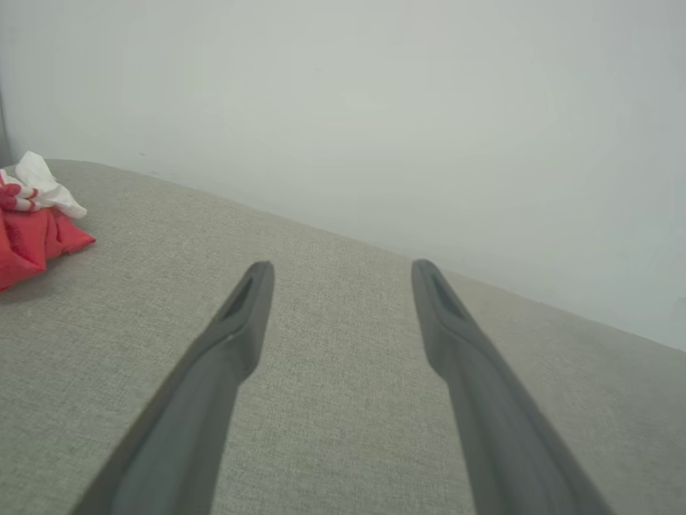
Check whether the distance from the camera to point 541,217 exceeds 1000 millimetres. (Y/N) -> N.
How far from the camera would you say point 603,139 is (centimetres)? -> 54.5
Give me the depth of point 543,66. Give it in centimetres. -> 50.4
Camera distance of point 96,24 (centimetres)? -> 54.2
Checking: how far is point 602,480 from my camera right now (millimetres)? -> 261
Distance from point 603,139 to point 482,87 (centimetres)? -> 22.5
